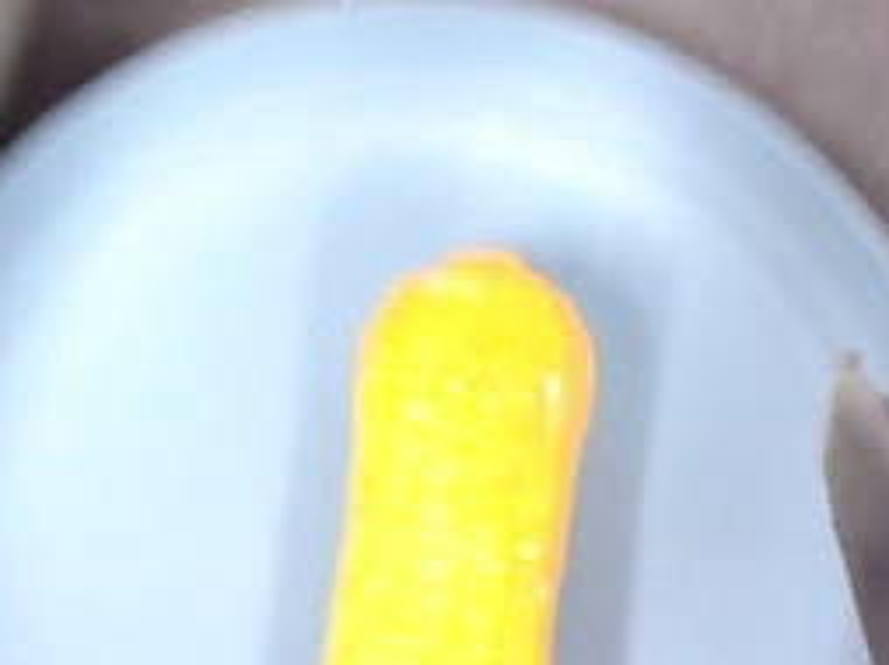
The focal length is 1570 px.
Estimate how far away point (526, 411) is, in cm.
25.2
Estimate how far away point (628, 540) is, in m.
0.276
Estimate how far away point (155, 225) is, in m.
0.308
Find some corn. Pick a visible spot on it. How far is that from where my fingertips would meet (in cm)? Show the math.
Where the fingertips would meet: at (334, 439), depth ~ 13.4 cm
Corn: at (474, 376), depth ~ 25.4 cm
Forward = object depth - fingertip depth = 25.4 - 13.4 = 12.0 cm
Right of the fingertips ~ 2.2 cm
Down from the fingertips ~ 1.3 cm
Straight-line distance = sqrt(forward**2 + right**2 + down**2) = sqrt(12.0**2 + 2.2**2 + 1.3**2) = 12.3 cm
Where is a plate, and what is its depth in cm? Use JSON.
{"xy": [92, 418], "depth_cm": 30.0}
